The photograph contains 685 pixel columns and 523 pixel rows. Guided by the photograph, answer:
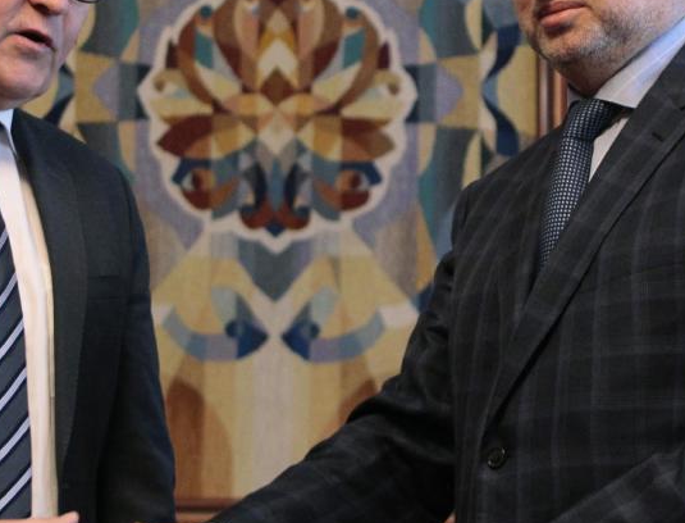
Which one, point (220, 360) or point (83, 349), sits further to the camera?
point (220, 360)

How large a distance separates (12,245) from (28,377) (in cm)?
19

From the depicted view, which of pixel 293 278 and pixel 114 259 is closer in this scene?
pixel 114 259

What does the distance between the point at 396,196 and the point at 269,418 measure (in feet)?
2.04

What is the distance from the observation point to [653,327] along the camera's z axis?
1.74 m

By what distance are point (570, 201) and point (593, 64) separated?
218 millimetres

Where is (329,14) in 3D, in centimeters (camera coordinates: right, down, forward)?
(-3, -62, 376)

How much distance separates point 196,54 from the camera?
3.74 m

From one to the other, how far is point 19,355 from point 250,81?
6.38 feet

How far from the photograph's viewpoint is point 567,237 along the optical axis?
6.07ft

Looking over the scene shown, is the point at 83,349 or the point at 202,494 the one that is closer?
the point at 83,349

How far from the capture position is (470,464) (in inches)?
74.7

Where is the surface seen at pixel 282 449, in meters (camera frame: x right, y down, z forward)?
(-0.14, 0.45, 3.62)

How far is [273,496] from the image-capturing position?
6.83ft

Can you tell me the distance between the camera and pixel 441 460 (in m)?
2.14

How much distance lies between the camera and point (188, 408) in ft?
11.9

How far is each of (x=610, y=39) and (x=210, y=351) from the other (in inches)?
72.3

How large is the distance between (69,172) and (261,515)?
558 mm

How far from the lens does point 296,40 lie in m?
3.75

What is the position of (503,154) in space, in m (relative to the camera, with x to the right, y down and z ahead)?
(0.39, -0.26, 3.69)

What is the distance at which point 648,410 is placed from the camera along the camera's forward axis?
1.72 metres
